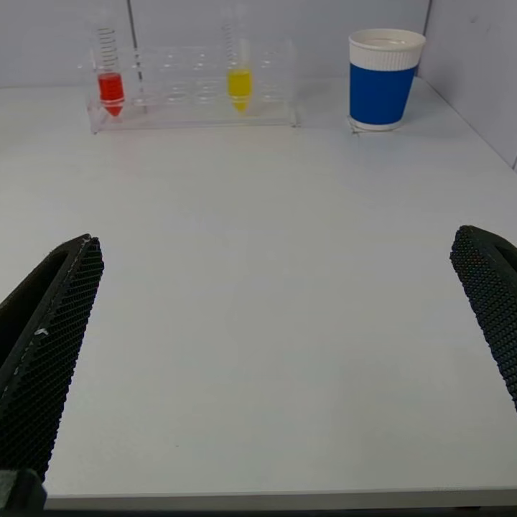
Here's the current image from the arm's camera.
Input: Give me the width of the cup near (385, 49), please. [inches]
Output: 2.5
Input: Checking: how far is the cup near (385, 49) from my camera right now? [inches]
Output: 17.9
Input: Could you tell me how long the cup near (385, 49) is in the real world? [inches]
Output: 4.4
